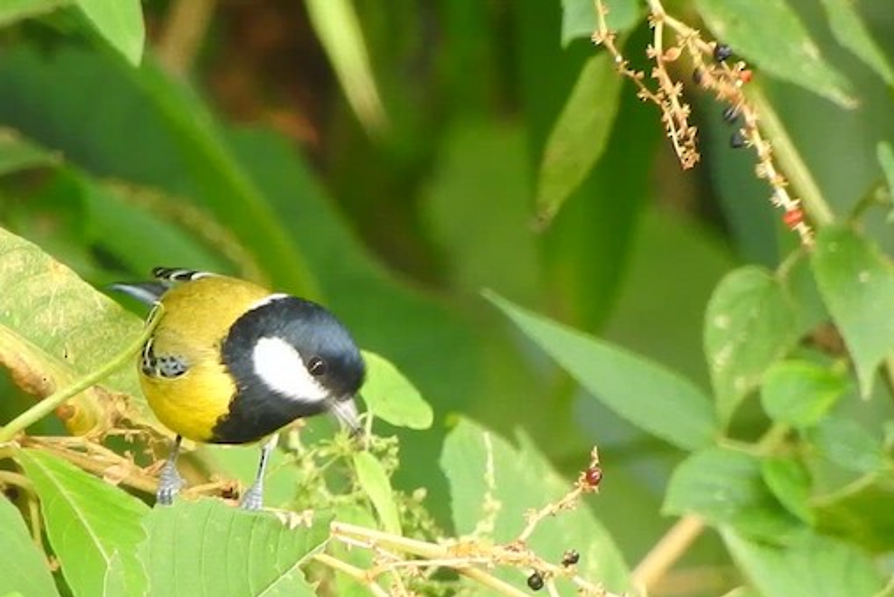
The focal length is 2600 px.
What's the end-to-end length of the large green leaf at pixel [623, 381]? It's 8.8 centimeters long.
